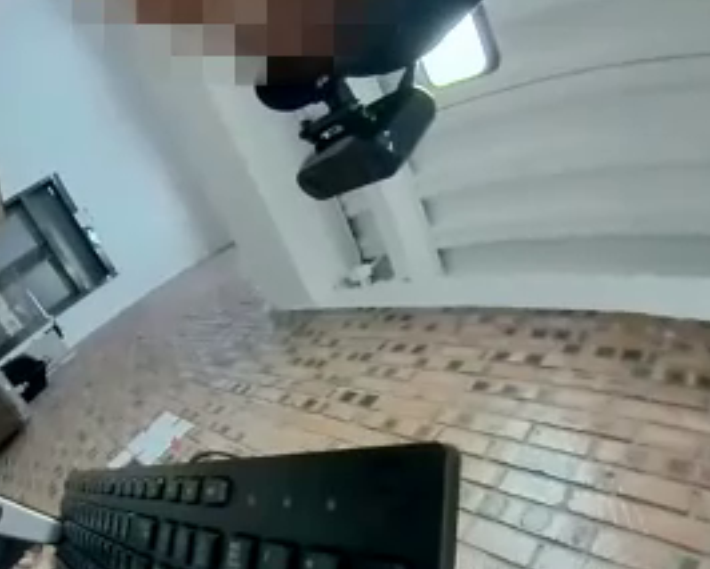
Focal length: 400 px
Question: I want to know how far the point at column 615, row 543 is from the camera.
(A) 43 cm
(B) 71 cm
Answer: (A) 43 cm

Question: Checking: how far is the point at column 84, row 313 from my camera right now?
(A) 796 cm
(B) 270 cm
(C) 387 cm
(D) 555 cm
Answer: (D) 555 cm

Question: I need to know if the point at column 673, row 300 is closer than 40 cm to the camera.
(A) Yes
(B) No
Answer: (B) No

